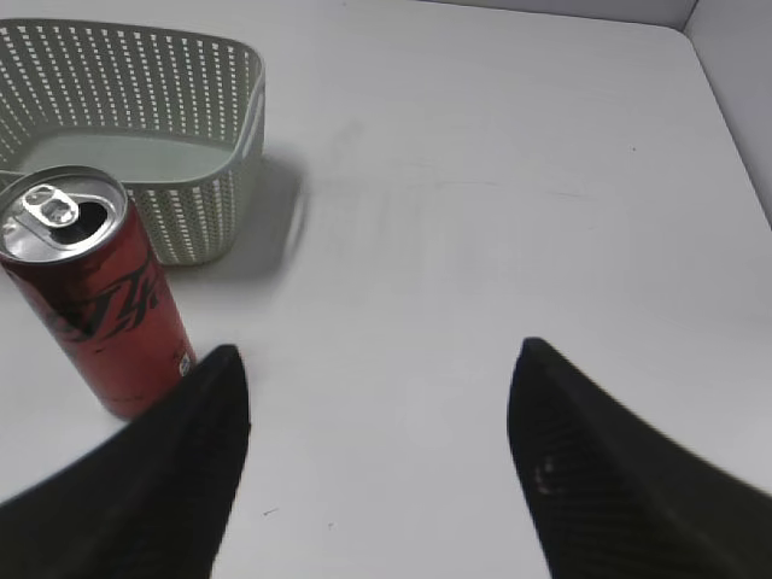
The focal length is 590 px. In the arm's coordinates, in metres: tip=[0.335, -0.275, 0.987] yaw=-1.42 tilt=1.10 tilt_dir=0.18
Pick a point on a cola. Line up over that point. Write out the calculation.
Cola: at (103, 303)
Where the gripper would land: below the image
Error right in the image ≈ -0.119 m
Error up in the image ≈ 0.090 m
Image right, in the arm's axes = (cos(yaw), sin(yaw)) = (cos(-1.42), sin(-1.42)) = (0.150, -0.989)
Image up, in the arm's axes = (-sin(yaw), cos(yaw)) = (0.989, 0.150)
Move = error right × image right + error up × image up = -0.119 × (0.150, -0.989) + 0.090 × (0.989, 0.150) = (0.071, 0.131) m
New position = tip + move = (0.335, -0.275) + (0.071, 0.131) = (0.406, -0.144) m
Length of the move = √(0.071² + 0.131²) = 0.149 m
Lined up to begin with (within 0.02 m)? 0.149 ≥ 0.02, so no
